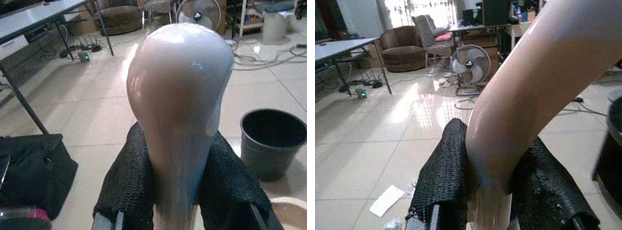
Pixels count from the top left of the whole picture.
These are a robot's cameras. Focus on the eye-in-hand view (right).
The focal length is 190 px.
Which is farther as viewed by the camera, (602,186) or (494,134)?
(602,186)

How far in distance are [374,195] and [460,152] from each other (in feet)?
3.851

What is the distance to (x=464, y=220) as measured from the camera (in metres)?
0.069

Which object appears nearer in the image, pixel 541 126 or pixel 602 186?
pixel 541 126

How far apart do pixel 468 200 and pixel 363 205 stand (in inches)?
45.40

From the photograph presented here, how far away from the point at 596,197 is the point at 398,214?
0.943 meters

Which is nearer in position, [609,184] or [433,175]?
[433,175]

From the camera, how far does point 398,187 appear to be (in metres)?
1.068

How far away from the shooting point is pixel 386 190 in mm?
1061

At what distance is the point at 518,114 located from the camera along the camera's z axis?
0.057 m

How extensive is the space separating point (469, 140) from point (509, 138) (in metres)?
0.014

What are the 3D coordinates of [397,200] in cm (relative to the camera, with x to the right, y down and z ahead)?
(-36.3, 44.6, 99.7)

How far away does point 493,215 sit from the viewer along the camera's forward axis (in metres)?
0.083

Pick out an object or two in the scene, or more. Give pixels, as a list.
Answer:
- fan (469, 65)

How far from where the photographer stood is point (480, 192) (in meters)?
0.073

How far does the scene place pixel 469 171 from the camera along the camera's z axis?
0.224 feet

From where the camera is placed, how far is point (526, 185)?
0.061m

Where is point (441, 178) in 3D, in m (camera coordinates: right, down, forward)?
(-0.008, 0.018, 0.056)
